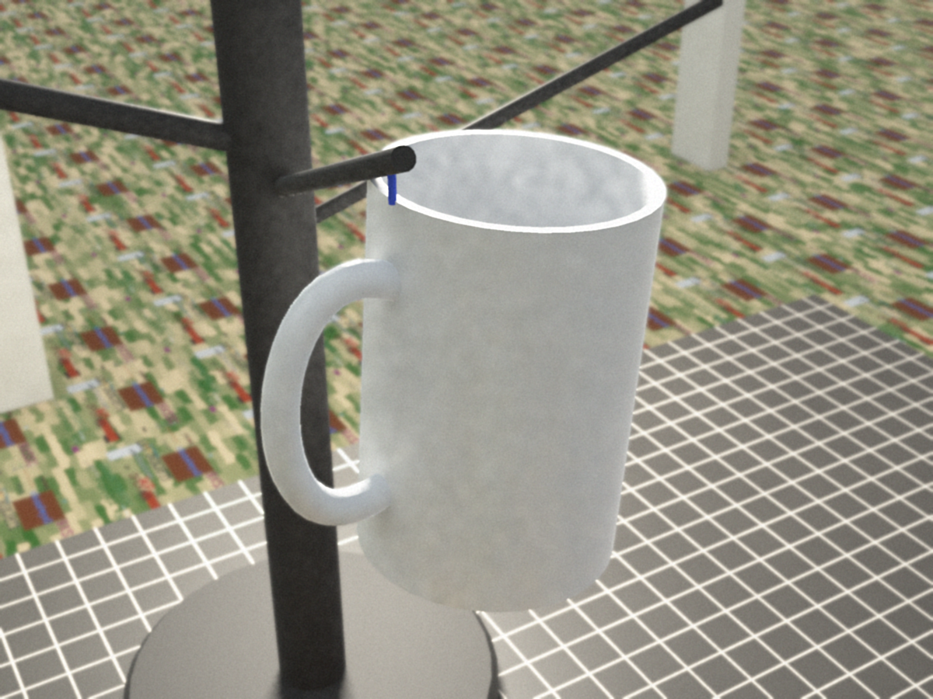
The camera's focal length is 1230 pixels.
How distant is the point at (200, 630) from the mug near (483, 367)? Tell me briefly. Just about 28.4 centimetres.
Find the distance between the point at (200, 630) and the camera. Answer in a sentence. That's 53.8 centimetres.
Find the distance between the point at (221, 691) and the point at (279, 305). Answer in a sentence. It's about 18.4 centimetres.
